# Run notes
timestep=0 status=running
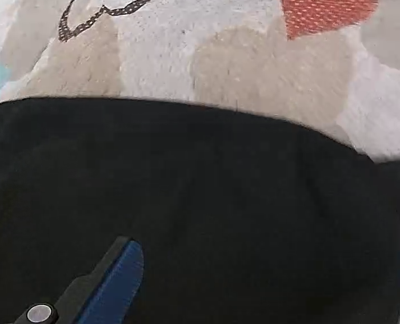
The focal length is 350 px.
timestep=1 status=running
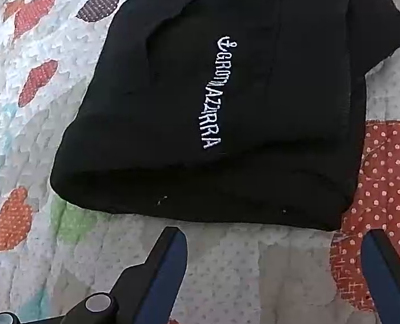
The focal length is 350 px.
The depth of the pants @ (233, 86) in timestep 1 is 15.8 cm.
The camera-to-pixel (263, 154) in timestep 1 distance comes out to 15.0 cm.
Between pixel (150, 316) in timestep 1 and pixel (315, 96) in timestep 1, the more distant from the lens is pixel (315, 96) in timestep 1.
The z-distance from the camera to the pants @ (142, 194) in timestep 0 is 19.4 cm.
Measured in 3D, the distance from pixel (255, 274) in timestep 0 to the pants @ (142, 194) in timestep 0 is 7.5 cm.
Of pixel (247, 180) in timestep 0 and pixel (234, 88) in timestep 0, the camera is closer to pixel (247, 180) in timestep 0.
